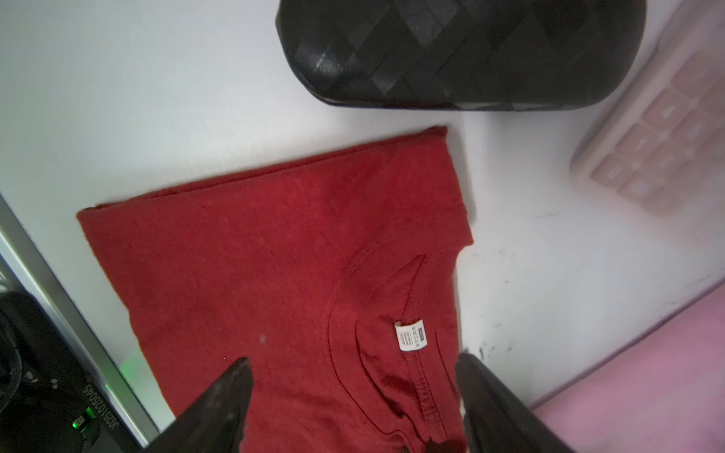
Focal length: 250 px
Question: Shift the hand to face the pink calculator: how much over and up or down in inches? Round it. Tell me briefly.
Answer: Shift 7 inches to the right and 2 inches up.

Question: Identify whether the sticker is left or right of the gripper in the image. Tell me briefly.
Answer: Looks like right.

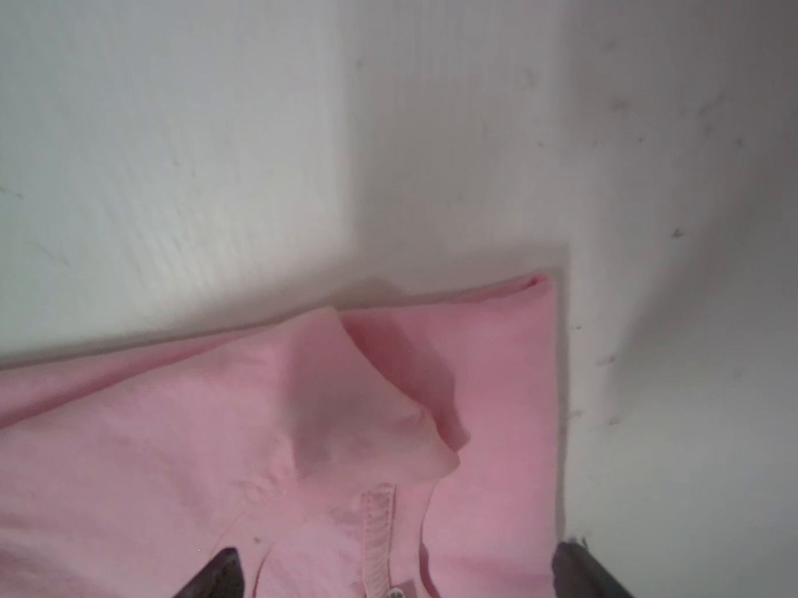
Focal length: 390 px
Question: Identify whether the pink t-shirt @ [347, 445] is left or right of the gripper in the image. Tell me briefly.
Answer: Looks like left.

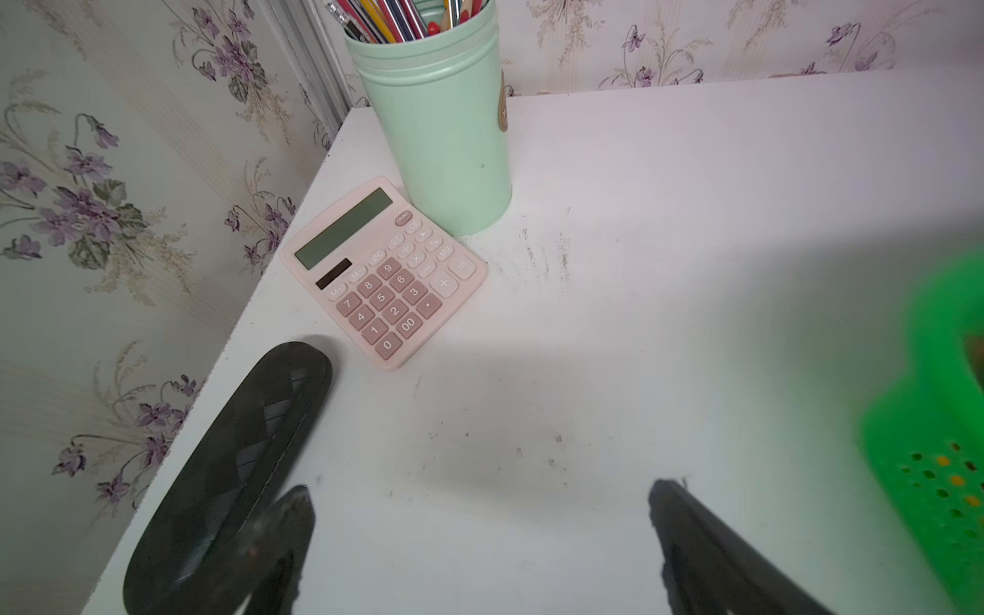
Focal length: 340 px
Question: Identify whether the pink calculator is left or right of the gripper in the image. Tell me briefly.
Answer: Looks like left.

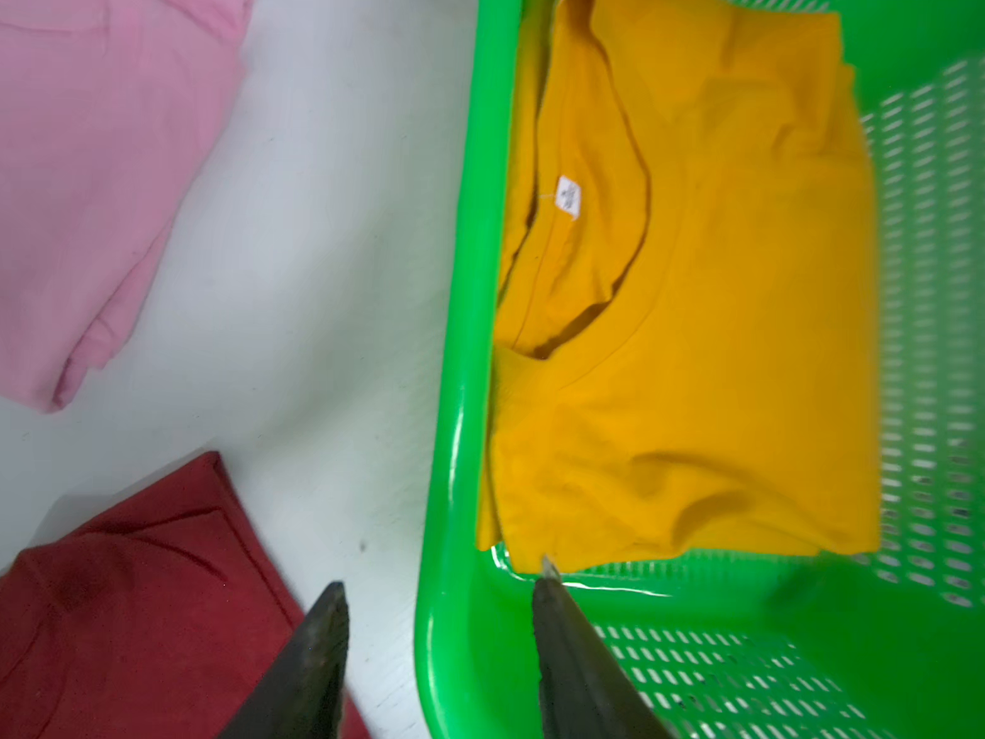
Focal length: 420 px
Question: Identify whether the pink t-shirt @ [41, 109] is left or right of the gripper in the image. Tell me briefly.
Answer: Looks like left.

